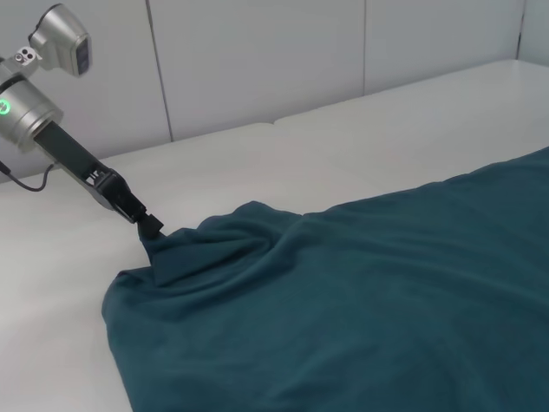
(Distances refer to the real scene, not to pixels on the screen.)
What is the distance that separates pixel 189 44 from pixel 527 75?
65.1cm

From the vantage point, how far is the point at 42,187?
2.391ft

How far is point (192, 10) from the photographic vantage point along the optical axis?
0.787 metres

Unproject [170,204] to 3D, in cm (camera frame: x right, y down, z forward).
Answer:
(-13.1, -0.2, 66.1)

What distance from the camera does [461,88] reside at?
38.65 inches

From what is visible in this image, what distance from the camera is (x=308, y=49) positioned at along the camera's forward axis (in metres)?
0.905

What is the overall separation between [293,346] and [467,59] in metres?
0.865

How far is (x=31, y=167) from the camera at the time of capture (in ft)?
2.575

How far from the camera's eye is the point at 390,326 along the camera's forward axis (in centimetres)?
42.8

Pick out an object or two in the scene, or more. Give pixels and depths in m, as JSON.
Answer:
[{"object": "shirt", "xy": [388, 301], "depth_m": 0.455}]

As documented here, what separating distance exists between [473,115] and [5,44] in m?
0.694

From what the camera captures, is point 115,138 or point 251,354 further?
point 115,138

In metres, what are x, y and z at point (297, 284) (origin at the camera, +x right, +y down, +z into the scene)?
(0.022, 0.072, 0.484)

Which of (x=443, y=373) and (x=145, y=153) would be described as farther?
(x=145, y=153)

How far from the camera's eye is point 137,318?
45.8cm

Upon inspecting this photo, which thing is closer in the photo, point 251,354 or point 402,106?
point 251,354

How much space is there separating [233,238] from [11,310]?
218 millimetres

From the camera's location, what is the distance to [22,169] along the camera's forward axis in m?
0.779
